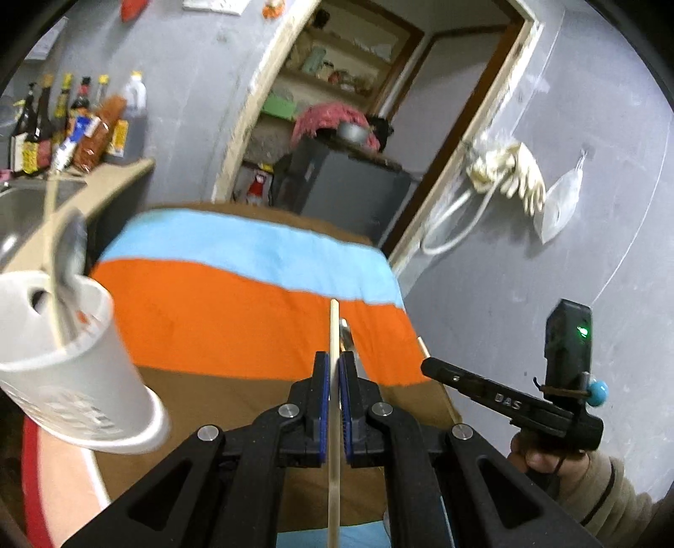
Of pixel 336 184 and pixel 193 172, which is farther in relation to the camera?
pixel 336 184

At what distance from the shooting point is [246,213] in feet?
1.486

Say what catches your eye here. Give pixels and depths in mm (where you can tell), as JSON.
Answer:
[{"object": "metal utensil", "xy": [346, 333]}, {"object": "chopstick", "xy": [334, 422], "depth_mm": 108}, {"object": "tablecloth", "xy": [219, 312], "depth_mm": 279}, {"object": "white utensil cup", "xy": [80, 371]}, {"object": "spoon", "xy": [70, 257]}]

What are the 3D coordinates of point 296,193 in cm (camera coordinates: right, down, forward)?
(-18.6, -51.2, 125.1)

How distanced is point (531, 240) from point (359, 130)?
105.1cm

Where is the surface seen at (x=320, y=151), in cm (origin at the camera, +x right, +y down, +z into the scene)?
(-5.7, -65.4, 106.3)

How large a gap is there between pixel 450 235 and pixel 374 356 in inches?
30.43

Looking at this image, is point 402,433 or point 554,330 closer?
point 402,433

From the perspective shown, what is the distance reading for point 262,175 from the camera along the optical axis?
5.120ft

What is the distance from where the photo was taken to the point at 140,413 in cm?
12.8

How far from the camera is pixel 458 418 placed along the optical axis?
32.0 cm

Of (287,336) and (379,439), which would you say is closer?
(379,439)

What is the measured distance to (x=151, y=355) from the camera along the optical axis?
20.3cm

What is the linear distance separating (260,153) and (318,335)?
71.41 inches

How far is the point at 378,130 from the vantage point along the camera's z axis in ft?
4.891

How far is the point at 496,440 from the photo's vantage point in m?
0.600

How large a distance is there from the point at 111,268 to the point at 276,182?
4.979 ft

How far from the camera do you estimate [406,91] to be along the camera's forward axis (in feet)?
4.502
